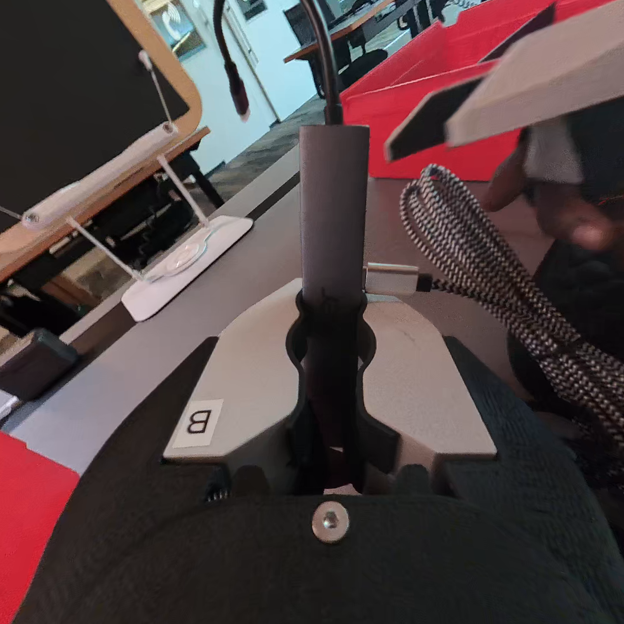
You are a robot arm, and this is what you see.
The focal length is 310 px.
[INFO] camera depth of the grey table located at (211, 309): 385 millimetres.
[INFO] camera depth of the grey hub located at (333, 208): 95 millimetres.
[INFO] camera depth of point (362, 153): 87 millimetres.
